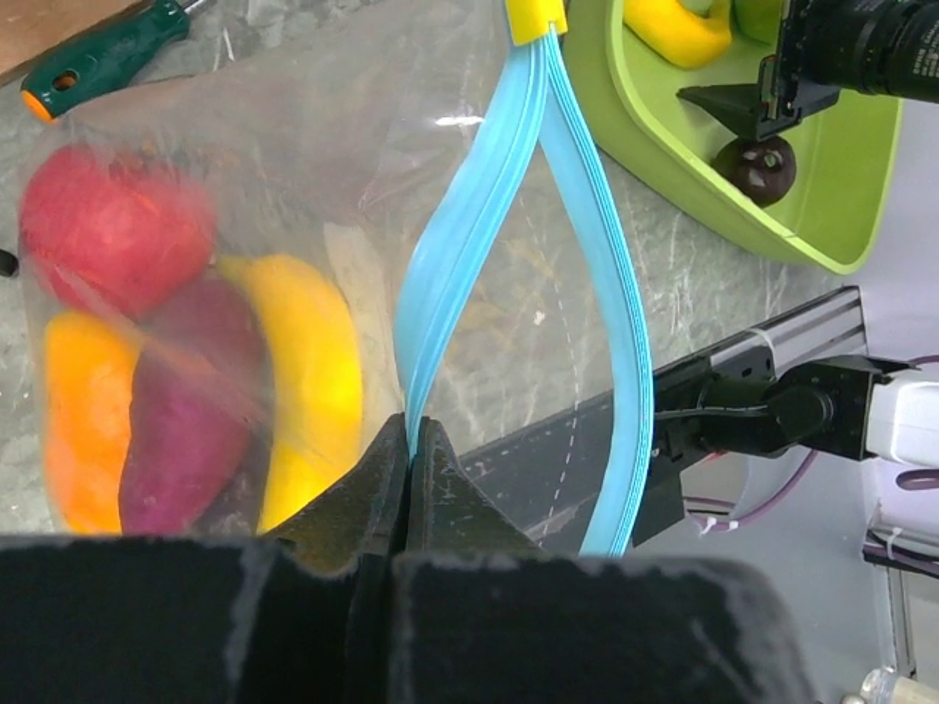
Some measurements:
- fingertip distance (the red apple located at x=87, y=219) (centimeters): 20
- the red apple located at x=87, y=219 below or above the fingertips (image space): above
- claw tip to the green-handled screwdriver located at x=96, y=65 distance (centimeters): 25
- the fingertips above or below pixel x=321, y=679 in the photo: above
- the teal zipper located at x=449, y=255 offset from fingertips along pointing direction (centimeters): 1
